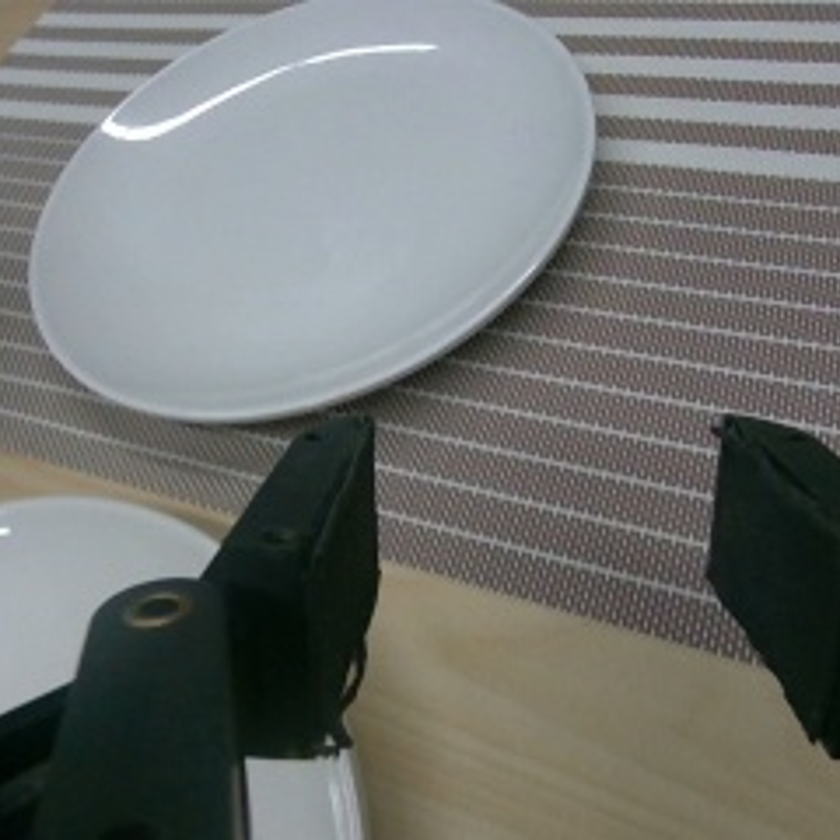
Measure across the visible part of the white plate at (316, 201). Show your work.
Real size ≈ 19.6 cm
Edges: (45, 338), (578, 72)
Size in the image = √((578 - 45)² + (338 - 72)²) = 596 px
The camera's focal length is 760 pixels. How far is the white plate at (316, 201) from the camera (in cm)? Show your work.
Depth = focal length · real size / size in the image = 760 · 19.6 / 596 = 25.0 cm
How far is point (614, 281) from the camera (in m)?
0.232
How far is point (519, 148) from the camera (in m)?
0.262
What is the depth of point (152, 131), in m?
0.304
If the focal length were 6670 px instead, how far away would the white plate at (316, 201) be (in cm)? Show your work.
Depth = focal length · real size / size in the image = 6670 · 19.6 / 596 = 219.3 cm
